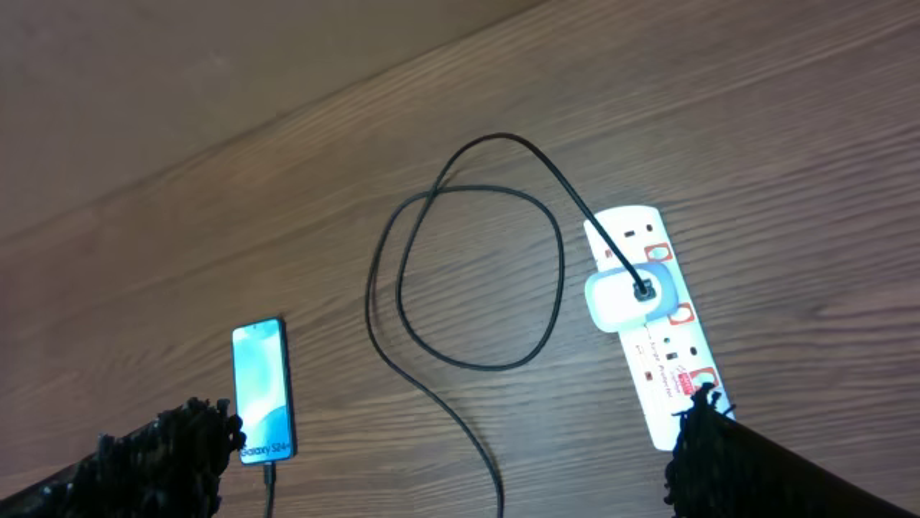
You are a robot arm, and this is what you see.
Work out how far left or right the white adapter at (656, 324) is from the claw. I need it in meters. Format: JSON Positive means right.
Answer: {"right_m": 0.166}
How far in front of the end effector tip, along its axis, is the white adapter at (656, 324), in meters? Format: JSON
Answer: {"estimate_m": 0.260}
